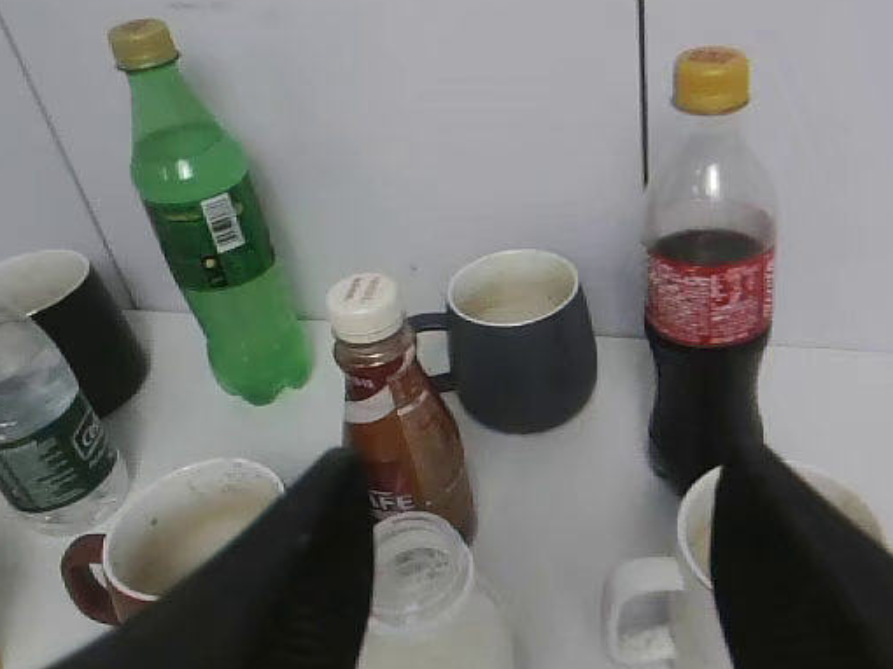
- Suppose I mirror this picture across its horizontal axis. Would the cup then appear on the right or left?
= left
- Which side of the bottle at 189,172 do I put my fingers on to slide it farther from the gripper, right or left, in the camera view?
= right
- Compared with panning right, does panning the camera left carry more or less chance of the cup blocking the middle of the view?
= more
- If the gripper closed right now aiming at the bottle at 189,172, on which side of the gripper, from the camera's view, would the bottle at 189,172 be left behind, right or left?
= left
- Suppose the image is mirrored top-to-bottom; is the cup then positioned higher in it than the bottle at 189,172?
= yes
